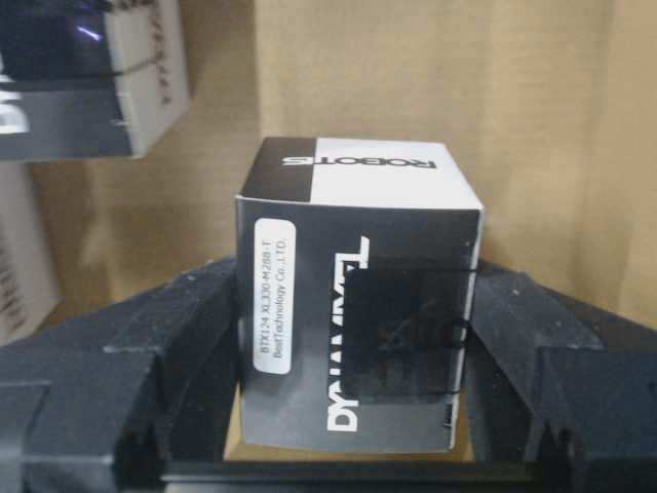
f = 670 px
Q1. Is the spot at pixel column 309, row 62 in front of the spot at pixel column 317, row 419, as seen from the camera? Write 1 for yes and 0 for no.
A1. 0

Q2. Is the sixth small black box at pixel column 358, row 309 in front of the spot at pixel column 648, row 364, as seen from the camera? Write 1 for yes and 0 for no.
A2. 0

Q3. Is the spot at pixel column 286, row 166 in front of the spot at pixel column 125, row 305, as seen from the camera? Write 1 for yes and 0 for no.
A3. 0

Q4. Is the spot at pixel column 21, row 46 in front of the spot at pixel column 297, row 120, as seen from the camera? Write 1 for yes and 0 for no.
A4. 1

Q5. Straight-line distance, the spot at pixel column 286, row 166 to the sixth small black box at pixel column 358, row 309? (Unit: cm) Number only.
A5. 3.1

